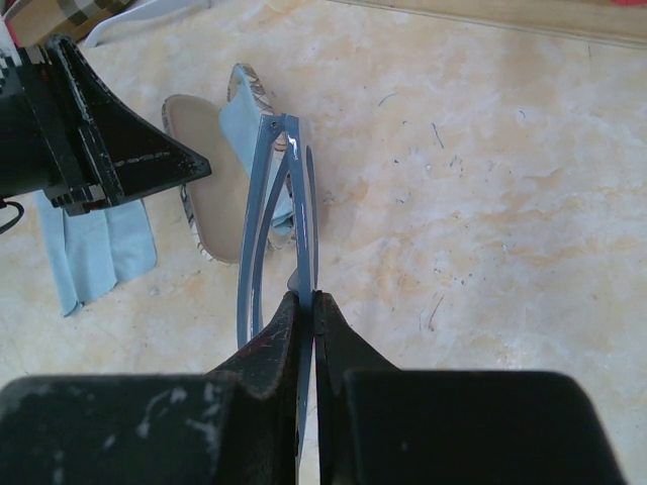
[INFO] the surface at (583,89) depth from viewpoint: 30.0 centimeters
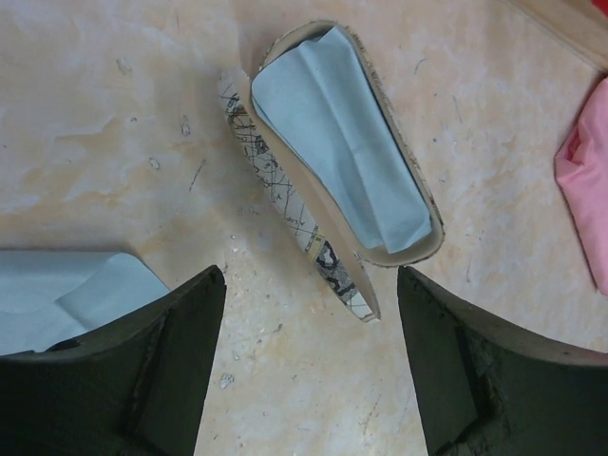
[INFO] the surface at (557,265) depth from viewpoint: 43.2 centimeters
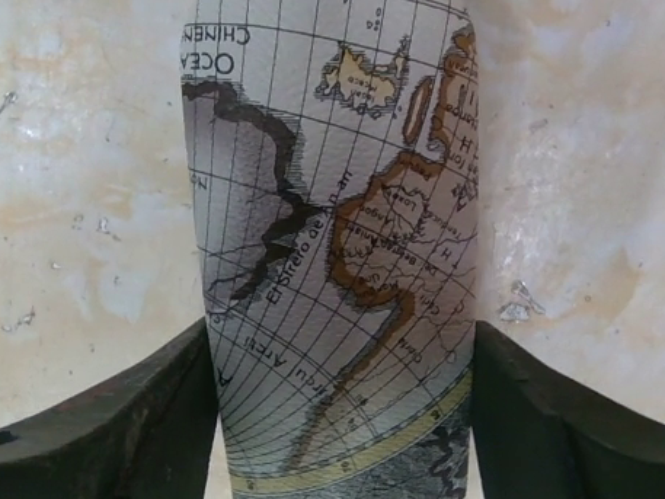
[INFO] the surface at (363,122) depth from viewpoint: 10.8 centimeters
